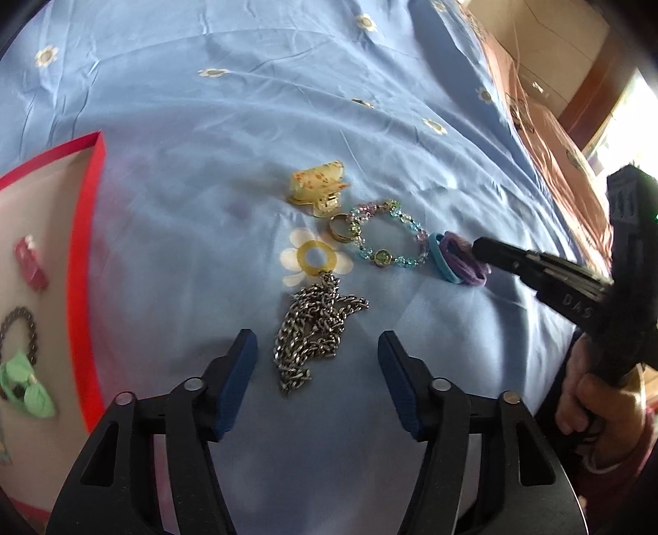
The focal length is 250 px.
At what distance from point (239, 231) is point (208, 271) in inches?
1.35

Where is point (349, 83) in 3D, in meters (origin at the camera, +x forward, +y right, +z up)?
(0.315, 0.051, 0.292)

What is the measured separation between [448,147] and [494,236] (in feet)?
0.450

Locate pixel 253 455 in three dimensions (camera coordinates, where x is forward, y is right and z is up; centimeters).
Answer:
(8.9, -2.9, -8.3)

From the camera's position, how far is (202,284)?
0.130 metres

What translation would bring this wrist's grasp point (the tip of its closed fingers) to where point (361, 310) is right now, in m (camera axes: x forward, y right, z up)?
(0.013, 0.026, 0.012)

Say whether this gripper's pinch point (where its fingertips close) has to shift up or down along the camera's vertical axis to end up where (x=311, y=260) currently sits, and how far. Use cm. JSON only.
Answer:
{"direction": "up", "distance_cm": 4.1}

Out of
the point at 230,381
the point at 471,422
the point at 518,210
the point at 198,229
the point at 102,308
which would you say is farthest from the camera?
the point at 518,210

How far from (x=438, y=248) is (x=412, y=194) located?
6.5cm

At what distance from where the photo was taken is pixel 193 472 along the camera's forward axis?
0.041m

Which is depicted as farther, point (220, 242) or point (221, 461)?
point (220, 242)

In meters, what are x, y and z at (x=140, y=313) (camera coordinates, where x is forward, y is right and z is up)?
(0.112, -0.096, -0.023)

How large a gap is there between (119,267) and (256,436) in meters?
0.124

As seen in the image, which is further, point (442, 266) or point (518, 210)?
point (518, 210)

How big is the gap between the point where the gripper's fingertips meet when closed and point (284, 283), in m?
0.036

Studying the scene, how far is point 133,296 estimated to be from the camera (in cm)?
11.6

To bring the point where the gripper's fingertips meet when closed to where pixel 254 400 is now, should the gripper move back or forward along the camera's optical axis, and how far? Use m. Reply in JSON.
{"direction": "back", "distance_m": 0.026}

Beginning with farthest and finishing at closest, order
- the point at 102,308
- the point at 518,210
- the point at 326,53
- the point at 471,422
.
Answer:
the point at 326,53, the point at 518,210, the point at 102,308, the point at 471,422

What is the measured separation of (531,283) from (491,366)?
0.061m

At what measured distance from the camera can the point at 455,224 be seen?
203mm

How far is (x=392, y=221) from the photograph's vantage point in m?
0.187

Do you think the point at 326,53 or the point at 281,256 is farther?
the point at 326,53

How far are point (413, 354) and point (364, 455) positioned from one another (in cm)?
6.3

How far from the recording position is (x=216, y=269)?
13.7 cm

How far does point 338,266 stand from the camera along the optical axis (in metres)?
0.159

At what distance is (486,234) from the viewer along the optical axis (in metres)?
0.201

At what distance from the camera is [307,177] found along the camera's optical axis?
6.36 inches
